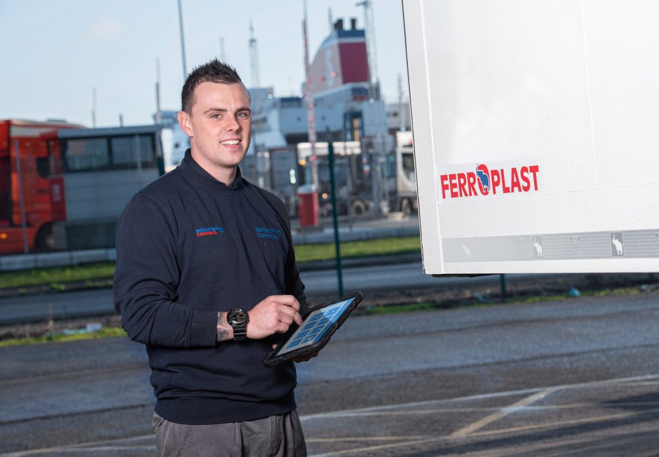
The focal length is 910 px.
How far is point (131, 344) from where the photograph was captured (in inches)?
437

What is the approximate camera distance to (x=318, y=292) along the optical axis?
15.0 meters

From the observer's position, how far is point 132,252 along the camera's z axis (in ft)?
9.99

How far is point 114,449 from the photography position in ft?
21.5

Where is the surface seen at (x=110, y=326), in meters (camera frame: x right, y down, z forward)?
(-3.18, 1.42, 13.27)

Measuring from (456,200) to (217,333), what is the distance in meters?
1.06

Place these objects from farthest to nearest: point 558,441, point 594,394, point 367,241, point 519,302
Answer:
point 367,241 > point 519,302 > point 594,394 > point 558,441

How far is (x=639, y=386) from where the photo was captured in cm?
742

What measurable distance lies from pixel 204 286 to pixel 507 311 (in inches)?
370

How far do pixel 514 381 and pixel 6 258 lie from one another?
53.8 ft

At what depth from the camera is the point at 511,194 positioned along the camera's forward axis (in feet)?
10.6

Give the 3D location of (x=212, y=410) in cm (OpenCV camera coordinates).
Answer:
(-39, 61, 308)

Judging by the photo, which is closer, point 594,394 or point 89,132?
point 594,394

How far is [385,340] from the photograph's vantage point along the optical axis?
10555 millimetres

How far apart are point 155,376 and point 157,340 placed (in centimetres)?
26

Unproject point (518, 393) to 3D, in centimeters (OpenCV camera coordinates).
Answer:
(155, 136, 751)

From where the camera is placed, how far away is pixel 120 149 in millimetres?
23766

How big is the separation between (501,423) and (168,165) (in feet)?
52.0

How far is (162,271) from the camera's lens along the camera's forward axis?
9.95 feet

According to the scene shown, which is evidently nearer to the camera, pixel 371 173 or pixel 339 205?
pixel 339 205

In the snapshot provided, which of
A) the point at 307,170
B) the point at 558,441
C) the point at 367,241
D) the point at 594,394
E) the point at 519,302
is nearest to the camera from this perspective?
the point at 558,441

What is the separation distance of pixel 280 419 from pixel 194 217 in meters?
0.77

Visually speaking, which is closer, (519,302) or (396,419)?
(396,419)
